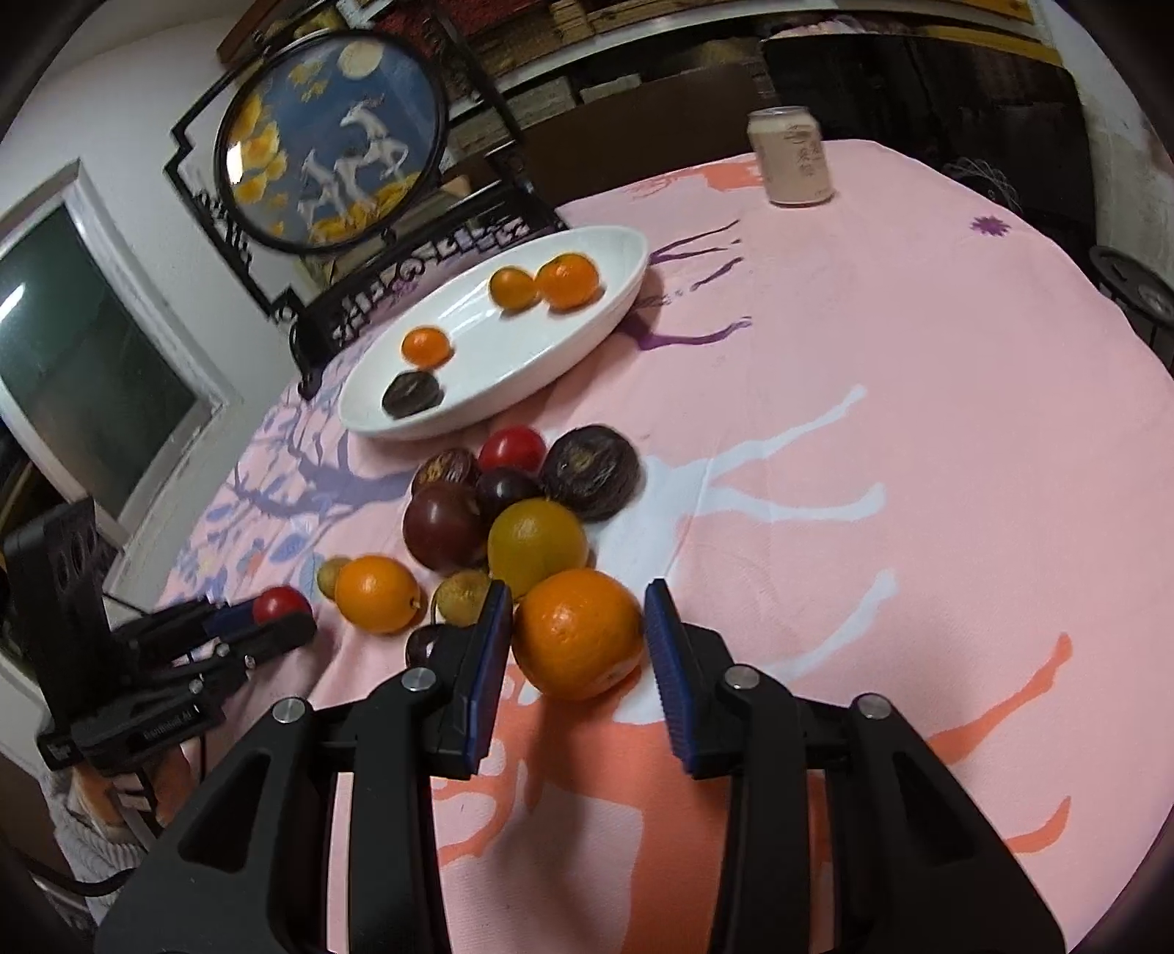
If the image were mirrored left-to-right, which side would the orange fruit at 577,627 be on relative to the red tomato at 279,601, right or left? left
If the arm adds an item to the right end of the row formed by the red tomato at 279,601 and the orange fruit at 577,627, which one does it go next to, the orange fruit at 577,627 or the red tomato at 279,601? the orange fruit
